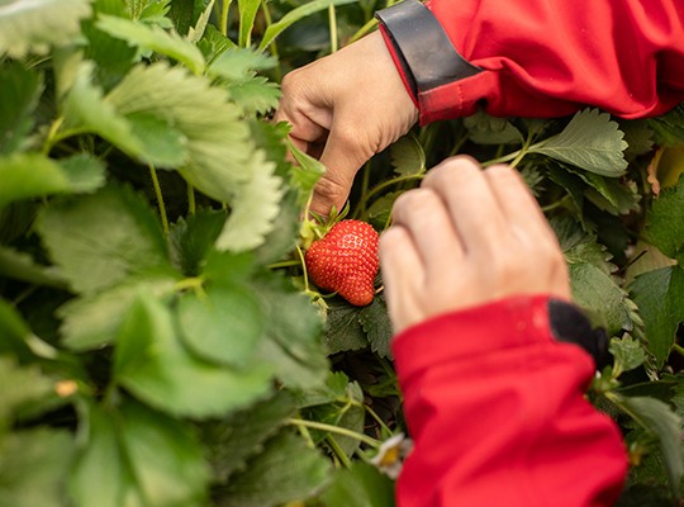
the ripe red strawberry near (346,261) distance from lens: 60.7 cm.
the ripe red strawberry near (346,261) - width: 3.7 cm.
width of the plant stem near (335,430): 0.3 cm.
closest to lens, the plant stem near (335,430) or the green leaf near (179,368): The green leaf.
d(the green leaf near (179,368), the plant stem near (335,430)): 13.3 cm.
